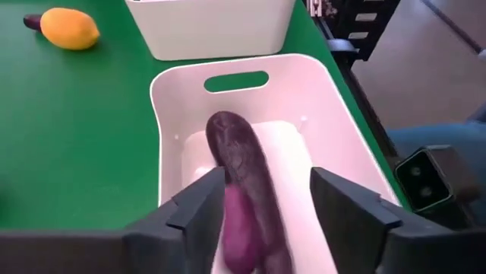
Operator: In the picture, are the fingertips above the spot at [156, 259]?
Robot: Yes
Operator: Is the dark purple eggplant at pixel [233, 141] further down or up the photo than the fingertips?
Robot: Up
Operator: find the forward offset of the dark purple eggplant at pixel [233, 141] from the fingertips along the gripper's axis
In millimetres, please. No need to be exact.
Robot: 93 mm
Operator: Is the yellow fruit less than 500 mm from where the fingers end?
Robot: Yes
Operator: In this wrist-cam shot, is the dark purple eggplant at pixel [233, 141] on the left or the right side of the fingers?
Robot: Left
